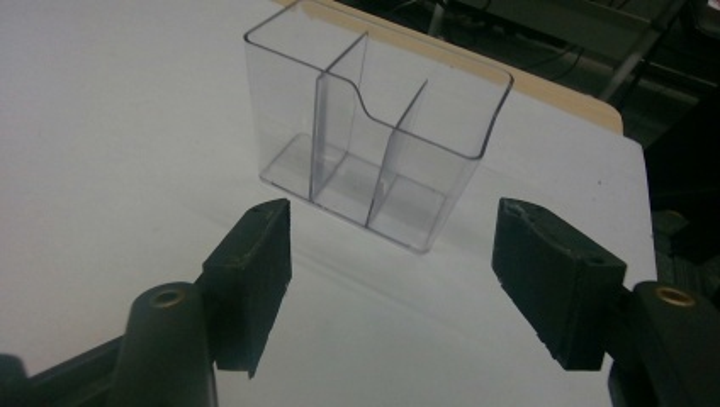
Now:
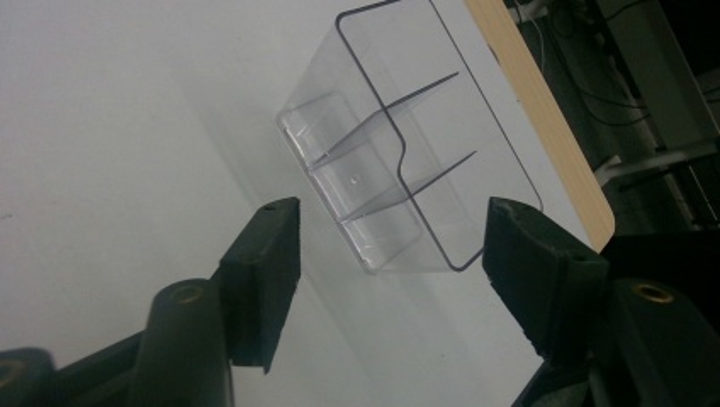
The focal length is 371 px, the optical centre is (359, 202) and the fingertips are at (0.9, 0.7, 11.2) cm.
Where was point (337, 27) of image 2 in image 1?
[248, 42]
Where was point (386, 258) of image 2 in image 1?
[426, 232]
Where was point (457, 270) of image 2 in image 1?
[473, 159]
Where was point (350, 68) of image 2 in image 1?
[291, 77]
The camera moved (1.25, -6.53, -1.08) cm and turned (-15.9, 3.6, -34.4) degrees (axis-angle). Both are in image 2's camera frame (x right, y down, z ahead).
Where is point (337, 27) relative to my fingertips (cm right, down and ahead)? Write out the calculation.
In image 1: (248, 42)
Lens distortion: small
With the camera's turn undone = (248, 42) rotated by (15.9, -3.6, 34.4) degrees = (368, -153)
Disparity in y = -153 - 27 = -180 px
Pixels from centre = -153 - 202 = -355 px
Depth = (focal length × move down - pixels from centre × move ahead) / disparity = (371 × (-6.53) - (-355) × (-1.08)) / (-180) = (-2422.63 - 383.4) / (-180) = -2806.03 / (-180) = 15.6 cm
Right of the camera = (x - centre x) × depth / focal length = (337 - 359) × 15.6 / 371 = -0.9 cm
Down from the camera = (y - centre y) × depth / focal length = (27 - 202) × 15.6 / 371 = -7.4 cm
Offset = (right, down, depth) - fingertips = (-0.9, -7.4, 15.6) - (0.9, 0.7, 11.2) = (-1.8, -8.1, 4.4) cm
If I closed now, would that point be between the fingertips? no
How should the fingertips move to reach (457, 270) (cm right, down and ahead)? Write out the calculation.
In image 1: (473, 159)
Lens distortion: small
With the camera's turn undone = (473, 159) rotated by (15.9, -3.6, 34.4) degrees = (489, 127)
Disparity in y = 127 - 270 = -143 px
Pixels from centre = 127 - 202 = -75 px
Depth = (focal length × move down - pixels from centre × move ahead) / disparity = (371 × (-6.53) - (-75) × (-1.08)) / (-143) = (-2422.63 - 81) / (-143) = -2503.63 / (-143) = 17.5 cm
Right of the camera = (x - centre x) × depth / focal length = (457 - 359) × 17.5 / 371 = 4.6 cm
Down from the camera = (y - centre y) × depth / focal length = (270 - 202) × 17.5 / 371 = 3.2 cm
Offset = (right, down, depth) - fingertips = (4.6, 3.2, 17.5) - (0.9, 0.7, 11.2) = (3.7, 2.5, 6.3) cm
If I closed now, would that point be between the fingertips? no
